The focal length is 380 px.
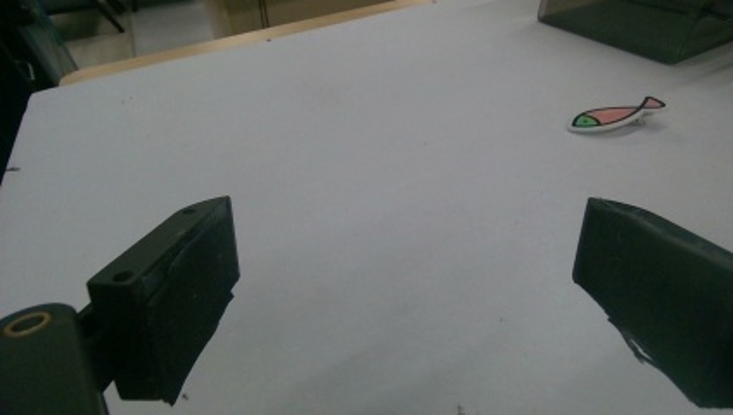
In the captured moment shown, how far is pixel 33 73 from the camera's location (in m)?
1.006

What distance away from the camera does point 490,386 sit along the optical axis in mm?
123

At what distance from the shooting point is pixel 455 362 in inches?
5.10

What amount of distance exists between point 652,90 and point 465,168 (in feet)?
0.537

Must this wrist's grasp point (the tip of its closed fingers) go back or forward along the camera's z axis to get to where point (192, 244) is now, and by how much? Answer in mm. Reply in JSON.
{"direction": "back", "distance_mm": 39}

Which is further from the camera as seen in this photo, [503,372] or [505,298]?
[505,298]

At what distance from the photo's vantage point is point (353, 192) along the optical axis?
0.199 meters

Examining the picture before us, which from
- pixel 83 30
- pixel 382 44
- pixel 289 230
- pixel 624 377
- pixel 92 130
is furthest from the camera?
pixel 83 30

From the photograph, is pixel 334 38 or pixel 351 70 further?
pixel 334 38

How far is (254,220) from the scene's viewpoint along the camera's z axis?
18.8cm

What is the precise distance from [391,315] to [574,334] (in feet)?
0.217

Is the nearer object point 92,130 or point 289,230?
point 289,230

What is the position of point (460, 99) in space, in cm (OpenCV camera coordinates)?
(6.6, -7.6, 26.4)

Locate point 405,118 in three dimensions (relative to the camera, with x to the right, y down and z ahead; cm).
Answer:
(2.6, -5.9, 24.9)

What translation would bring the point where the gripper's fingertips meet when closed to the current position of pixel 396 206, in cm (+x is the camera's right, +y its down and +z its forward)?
(0.5, -0.8, 7.5)

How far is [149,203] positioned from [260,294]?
3.76 inches

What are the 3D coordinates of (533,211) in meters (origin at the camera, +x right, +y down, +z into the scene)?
(0.080, 0.002, 0.180)

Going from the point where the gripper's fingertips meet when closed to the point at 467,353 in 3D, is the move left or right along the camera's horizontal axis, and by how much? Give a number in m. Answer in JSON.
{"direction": "right", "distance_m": 0.026}

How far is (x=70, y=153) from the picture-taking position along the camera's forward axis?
0.797 ft

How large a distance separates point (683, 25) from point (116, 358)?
1.218 feet

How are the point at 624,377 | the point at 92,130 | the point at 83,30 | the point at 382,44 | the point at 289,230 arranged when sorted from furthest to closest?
the point at 83,30, the point at 382,44, the point at 92,130, the point at 289,230, the point at 624,377

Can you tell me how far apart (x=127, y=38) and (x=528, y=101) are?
2.767 meters

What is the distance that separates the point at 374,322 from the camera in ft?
0.467

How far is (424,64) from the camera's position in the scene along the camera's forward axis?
1.010 feet

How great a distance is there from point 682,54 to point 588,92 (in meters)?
0.088

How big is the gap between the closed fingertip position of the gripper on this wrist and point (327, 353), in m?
0.055

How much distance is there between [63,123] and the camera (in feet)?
0.895
